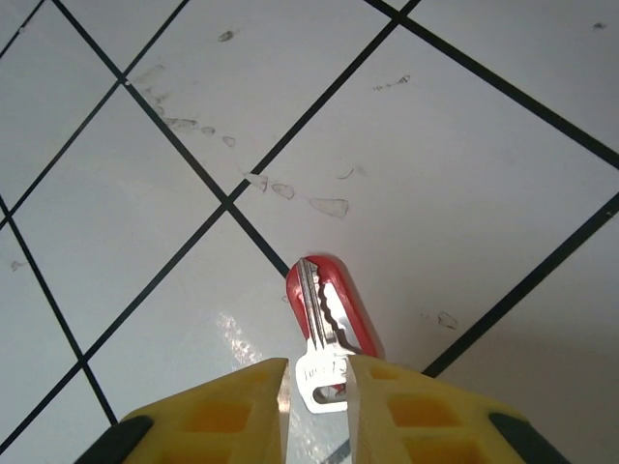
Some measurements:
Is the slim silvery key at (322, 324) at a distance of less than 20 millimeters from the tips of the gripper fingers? no
